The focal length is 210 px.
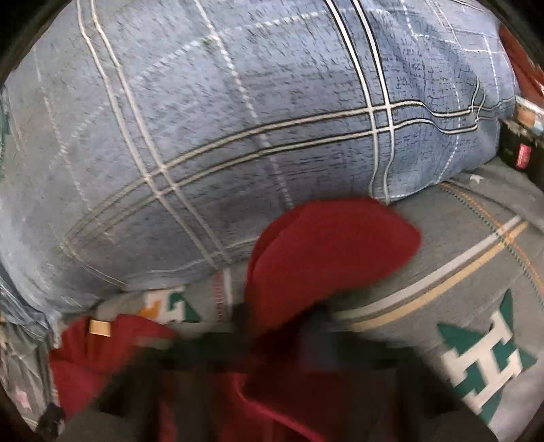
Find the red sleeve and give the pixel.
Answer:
(326, 251)

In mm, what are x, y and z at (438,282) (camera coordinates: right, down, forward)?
(113, 38, 111)

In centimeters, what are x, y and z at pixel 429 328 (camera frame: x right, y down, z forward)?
(9.7, 6.3, 9.5)

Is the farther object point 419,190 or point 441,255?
point 419,190

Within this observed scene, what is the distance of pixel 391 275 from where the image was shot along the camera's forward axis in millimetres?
130

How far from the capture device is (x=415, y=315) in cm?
10.5

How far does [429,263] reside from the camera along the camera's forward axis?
0.123 metres

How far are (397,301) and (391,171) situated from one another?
100 mm

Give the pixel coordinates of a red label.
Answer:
[522, 154]

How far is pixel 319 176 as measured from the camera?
0.463ft

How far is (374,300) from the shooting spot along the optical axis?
12.5 centimetres

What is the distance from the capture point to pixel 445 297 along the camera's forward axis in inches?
4.01

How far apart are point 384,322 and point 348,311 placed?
0.026 meters

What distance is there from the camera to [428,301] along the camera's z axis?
0.106m

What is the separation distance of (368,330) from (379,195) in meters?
0.109

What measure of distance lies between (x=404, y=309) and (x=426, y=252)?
0.050 meters

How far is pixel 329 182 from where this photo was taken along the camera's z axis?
145 millimetres
